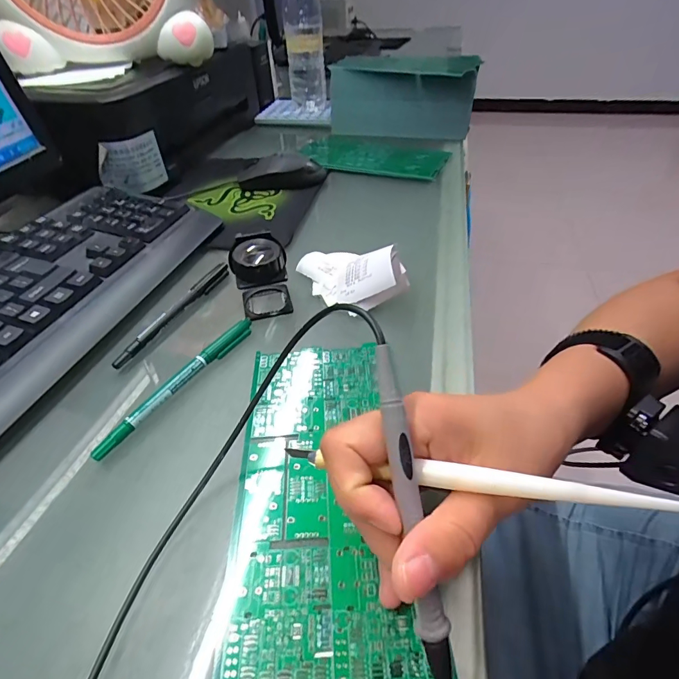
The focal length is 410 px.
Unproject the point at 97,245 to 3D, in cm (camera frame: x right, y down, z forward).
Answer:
(-22.4, -8.7, 37.7)

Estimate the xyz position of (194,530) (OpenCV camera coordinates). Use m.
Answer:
(-0.077, 0.102, 0.216)

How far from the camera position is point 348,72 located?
63.5cm

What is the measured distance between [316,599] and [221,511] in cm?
6.9

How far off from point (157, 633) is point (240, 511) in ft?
0.201

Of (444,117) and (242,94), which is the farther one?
(242,94)

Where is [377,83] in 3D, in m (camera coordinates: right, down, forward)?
(0.059, -0.396, 0.631)

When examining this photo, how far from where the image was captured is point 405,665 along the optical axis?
6.67 inches

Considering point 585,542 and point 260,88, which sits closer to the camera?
point 585,542

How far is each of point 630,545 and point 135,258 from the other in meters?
0.545

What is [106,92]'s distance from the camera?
1.524 ft

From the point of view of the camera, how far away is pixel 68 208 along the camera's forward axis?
42.3cm

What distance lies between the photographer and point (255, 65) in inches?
29.22

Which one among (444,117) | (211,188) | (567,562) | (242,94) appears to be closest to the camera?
(567,562)

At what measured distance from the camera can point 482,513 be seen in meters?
0.153

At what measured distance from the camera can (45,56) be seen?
1.621ft

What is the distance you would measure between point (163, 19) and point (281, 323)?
1.487 feet

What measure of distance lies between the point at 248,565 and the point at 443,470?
0.110 m

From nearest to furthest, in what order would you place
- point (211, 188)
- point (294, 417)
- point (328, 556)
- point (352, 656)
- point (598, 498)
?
point (598, 498), point (352, 656), point (328, 556), point (294, 417), point (211, 188)

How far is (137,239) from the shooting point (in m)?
0.389

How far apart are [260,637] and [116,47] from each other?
65.3 centimetres

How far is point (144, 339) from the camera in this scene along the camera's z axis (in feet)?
1.046

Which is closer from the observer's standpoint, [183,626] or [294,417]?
[183,626]
